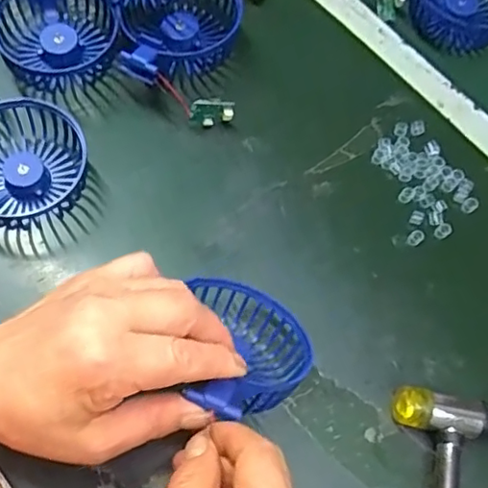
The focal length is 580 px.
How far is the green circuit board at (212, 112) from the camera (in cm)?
41.8
